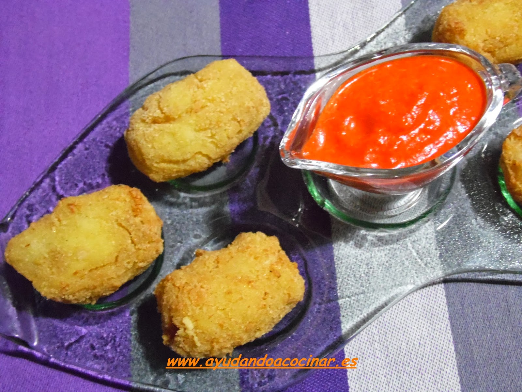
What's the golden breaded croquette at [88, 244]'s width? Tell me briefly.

I'd say 41 mm.

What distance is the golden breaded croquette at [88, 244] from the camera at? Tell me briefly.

Roughly 285 mm.

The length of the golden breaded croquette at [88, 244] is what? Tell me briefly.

Looks like 60 mm.

